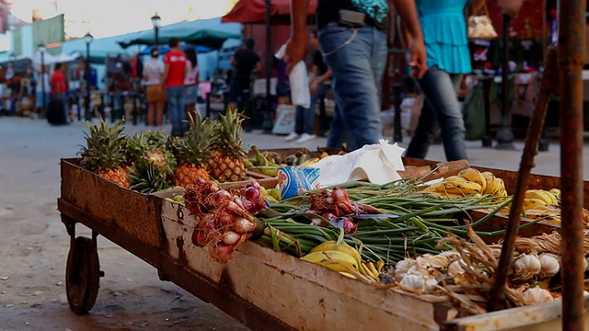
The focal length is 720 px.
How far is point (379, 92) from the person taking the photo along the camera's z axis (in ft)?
17.6

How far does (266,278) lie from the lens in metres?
2.07

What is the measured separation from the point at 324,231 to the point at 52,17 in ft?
144

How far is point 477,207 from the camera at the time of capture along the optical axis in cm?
260

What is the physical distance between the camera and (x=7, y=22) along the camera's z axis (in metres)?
13.4

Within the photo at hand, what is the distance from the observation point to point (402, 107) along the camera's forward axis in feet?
45.9

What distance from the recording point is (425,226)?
2.33 metres

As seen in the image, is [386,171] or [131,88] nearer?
[386,171]

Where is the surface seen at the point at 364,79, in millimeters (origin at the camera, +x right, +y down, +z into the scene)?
(482, -589, 4891)

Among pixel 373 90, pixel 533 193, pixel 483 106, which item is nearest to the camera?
pixel 533 193

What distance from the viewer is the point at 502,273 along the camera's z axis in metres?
1.59

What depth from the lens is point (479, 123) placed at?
1188 cm

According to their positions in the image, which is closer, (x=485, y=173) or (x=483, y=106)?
(x=485, y=173)

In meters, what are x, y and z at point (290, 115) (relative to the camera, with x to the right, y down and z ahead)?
(-0.09, -1.06, 15.16)

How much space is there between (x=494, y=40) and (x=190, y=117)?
1096 centimetres

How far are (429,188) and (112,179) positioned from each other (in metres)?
1.74

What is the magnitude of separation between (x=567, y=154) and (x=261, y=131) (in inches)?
608

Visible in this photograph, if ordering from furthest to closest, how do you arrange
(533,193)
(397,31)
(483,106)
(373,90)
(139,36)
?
(139,36)
(483,106)
(397,31)
(373,90)
(533,193)

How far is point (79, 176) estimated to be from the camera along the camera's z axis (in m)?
3.55

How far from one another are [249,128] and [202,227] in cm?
1522

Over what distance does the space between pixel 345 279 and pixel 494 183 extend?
171cm

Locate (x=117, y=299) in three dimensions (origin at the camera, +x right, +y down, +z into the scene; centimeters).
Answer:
(-99, 75, 398)

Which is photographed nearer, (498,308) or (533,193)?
(498,308)
